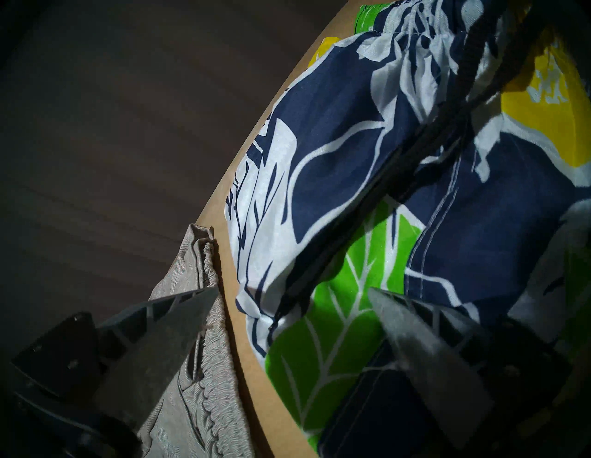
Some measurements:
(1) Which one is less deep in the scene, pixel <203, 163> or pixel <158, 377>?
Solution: pixel <158, 377>
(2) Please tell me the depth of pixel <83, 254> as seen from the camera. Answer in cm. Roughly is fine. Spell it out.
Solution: eighty-six centimetres
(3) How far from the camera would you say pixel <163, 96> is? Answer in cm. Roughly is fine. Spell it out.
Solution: sixty-five centimetres
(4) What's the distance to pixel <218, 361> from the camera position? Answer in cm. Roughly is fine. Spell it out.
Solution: twenty centimetres
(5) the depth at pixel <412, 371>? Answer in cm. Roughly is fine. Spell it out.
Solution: seven centimetres
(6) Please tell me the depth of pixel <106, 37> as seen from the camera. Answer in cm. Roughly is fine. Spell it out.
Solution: forty-seven centimetres
